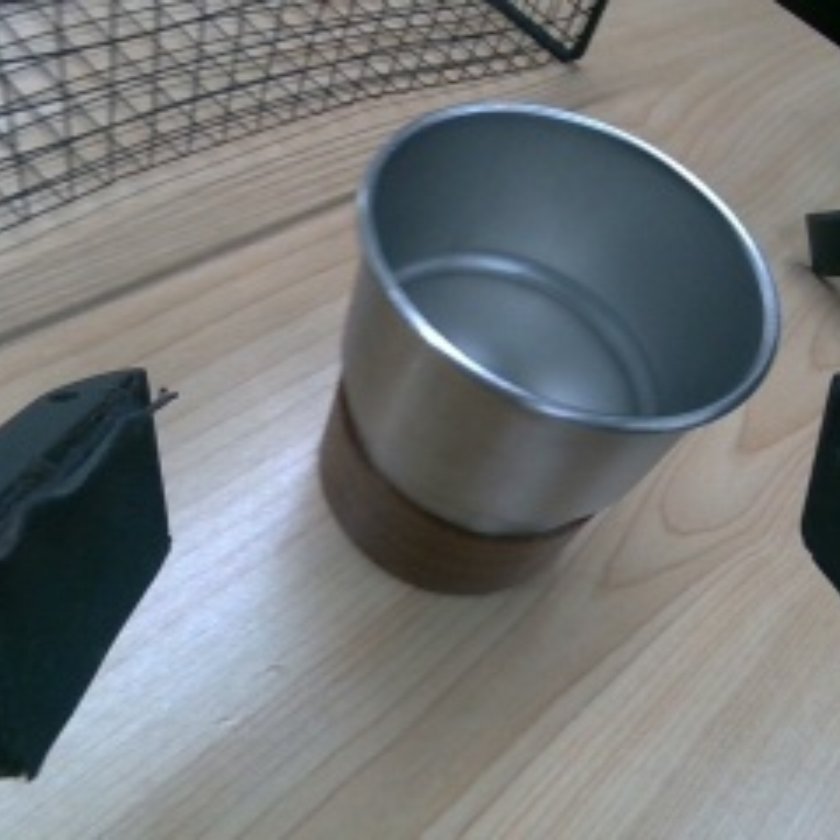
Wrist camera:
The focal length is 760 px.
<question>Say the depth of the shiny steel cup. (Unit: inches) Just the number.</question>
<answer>7.3</answer>
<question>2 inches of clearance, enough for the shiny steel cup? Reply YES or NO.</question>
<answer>NO</answer>
